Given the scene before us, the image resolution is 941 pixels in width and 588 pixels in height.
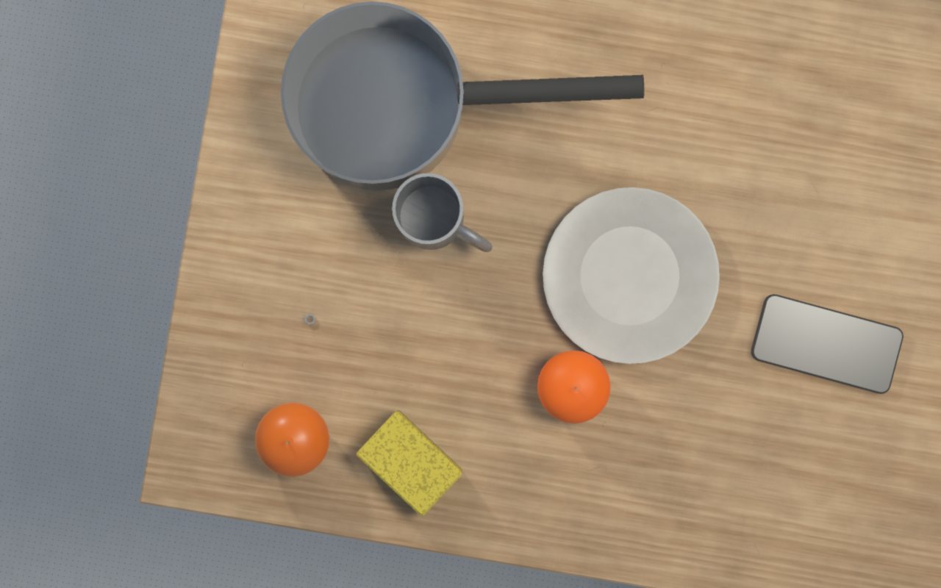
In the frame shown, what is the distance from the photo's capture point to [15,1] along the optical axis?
7.997ft

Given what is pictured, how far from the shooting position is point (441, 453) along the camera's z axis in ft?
4.798

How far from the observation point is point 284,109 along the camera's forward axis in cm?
141.3

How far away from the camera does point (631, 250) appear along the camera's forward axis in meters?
1.500

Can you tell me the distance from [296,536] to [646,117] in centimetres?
115.9

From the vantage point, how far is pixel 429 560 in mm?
2415

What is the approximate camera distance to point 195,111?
2.433 m

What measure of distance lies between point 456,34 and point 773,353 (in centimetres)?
44.4

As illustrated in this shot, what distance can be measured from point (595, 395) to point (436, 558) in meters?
1.041

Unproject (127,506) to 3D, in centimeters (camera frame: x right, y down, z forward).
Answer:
(-54.5, 33.7, 241.7)

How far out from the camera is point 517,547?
1.497 meters

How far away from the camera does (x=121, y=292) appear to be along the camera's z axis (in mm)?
2426

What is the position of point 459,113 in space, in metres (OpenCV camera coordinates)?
(-0.011, -0.168, 1.412)

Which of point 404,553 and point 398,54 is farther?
point 404,553

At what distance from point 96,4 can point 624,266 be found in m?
1.279

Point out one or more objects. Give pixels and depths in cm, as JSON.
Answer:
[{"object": "plate", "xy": [631, 275], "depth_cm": 150.0}, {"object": "pot", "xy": [398, 94], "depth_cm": 150.4}]

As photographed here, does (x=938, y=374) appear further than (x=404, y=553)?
No
